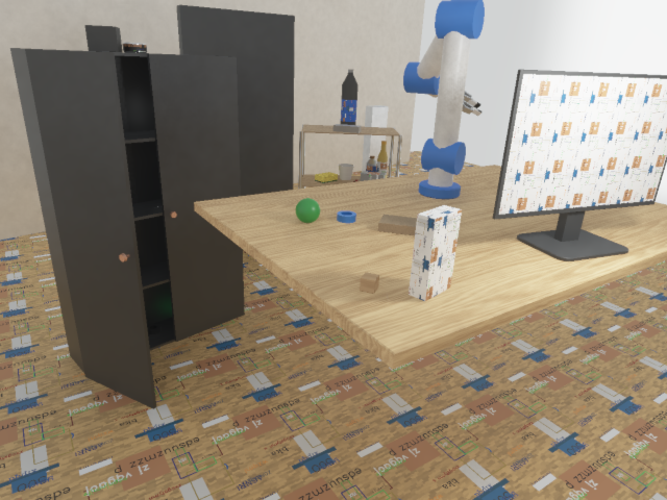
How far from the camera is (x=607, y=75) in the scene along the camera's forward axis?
1038 millimetres

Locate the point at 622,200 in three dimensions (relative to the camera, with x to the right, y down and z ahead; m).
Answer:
(0.723, -0.124, 1.198)

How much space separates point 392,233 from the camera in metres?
1.222

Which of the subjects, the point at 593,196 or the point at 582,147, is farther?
the point at 593,196

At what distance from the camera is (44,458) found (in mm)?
1532

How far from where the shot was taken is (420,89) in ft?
5.411

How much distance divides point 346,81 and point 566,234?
1717 mm

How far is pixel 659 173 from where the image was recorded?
1211 millimetres

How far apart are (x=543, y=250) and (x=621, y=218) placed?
48.2 cm

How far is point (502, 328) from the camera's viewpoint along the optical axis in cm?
242.8

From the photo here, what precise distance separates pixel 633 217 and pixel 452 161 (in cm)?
56.3

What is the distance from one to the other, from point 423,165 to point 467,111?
13.42 inches

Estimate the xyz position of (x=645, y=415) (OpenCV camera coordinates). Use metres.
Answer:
(1.211, 0.642, 1.860)

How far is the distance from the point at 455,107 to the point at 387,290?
80.6 cm

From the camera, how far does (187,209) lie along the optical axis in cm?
202.7

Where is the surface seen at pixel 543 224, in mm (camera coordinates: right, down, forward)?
(591, -72, 1347)

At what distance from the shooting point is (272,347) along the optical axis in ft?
7.159

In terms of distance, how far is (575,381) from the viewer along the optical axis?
6.692 ft

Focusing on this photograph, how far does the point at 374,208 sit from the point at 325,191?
0.238 m
